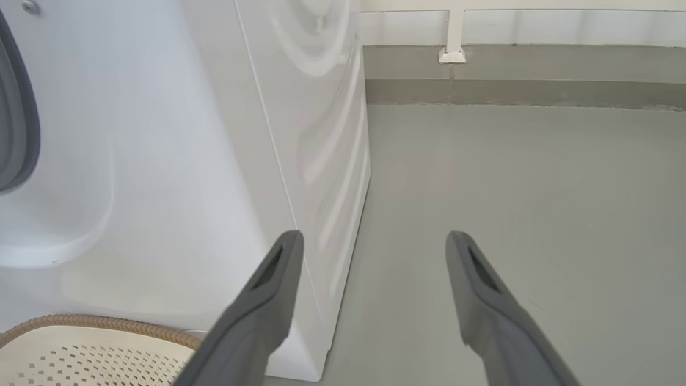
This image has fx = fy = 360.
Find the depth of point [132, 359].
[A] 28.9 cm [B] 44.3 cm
[B] 44.3 cm
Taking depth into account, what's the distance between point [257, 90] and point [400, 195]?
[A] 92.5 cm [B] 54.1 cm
[B] 54.1 cm
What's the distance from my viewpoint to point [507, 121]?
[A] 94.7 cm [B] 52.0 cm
[A] 94.7 cm
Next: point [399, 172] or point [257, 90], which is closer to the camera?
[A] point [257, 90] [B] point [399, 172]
[A] point [257, 90]
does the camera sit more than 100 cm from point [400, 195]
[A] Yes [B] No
[B] No
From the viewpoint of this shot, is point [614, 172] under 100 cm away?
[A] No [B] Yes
[B] Yes
